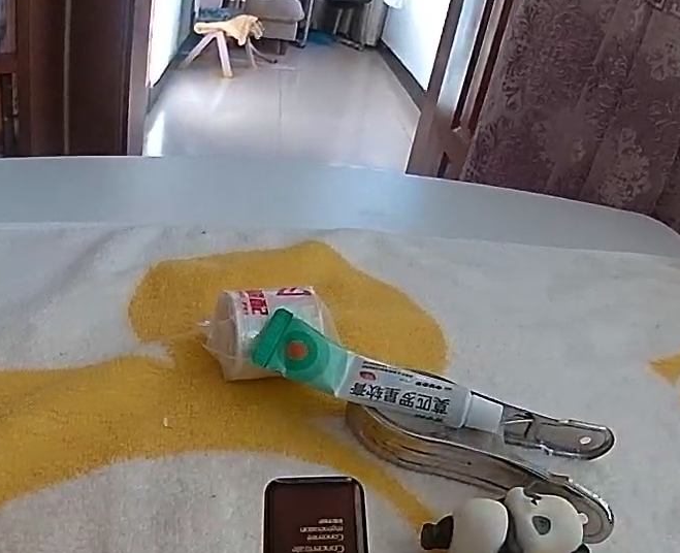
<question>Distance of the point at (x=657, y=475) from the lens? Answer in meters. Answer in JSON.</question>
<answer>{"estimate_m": 0.258}</answer>
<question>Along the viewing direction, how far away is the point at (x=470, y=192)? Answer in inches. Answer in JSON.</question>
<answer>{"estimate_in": 21.0}</answer>
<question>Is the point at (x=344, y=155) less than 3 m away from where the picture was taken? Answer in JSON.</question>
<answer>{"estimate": true}</answer>
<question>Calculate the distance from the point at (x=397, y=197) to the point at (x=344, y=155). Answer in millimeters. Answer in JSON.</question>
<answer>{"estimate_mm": 2107}</answer>
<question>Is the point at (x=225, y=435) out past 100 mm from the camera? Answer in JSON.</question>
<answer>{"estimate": true}</answer>
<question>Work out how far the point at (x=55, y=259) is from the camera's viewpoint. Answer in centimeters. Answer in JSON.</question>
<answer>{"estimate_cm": 32.4}</answer>
